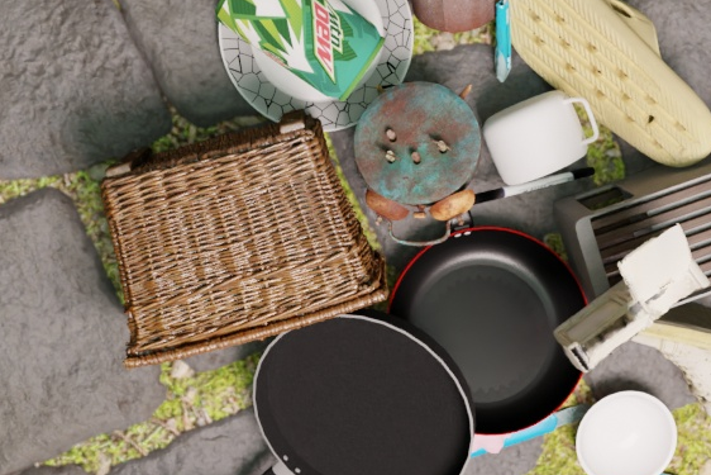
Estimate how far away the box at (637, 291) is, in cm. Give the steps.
Endpoints: (561, 347), (691, 252)
Physical span ≈ 14.4 cm
Apparent span = √((691 − 561)² + (347 − 252)²) = 161 px
Focal length ≈ 1160 px
Depth = focal length × physical span / apparent span = 1160 × 14.4 / 161 = 103.8 cm
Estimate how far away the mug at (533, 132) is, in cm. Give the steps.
Endpoints: (489, 154), (593, 112)
Physical span ≈ 11.1 cm
Apparent span = √((593 − 489)² + (154 − 112)²) = 112 px
Depth = focal length × physical span / apparent span = 1160 × 11.1 / 112 = 115.0 cm
